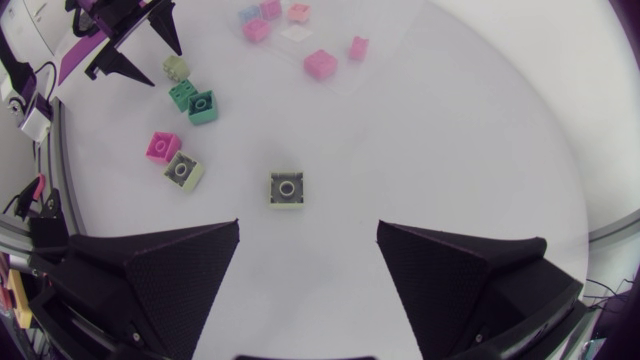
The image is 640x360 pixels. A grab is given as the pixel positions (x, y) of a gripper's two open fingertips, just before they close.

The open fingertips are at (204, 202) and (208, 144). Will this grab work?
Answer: No

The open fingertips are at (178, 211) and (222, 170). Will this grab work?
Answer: No

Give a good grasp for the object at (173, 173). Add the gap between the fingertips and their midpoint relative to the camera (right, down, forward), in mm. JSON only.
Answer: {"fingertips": [[170, 201], [203, 148]], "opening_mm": 68, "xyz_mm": [-131, 6, 214]}

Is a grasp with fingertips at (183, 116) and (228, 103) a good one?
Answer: Yes

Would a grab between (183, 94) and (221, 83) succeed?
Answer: No

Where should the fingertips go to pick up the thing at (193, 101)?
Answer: [[185, 117], [226, 105]]

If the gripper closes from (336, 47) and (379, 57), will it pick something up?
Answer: Yes

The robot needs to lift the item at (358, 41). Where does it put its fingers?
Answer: [[343, 47], [372, 55]]

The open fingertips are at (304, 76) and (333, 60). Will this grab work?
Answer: Yes

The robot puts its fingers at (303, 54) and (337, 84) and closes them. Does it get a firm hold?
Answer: Yes

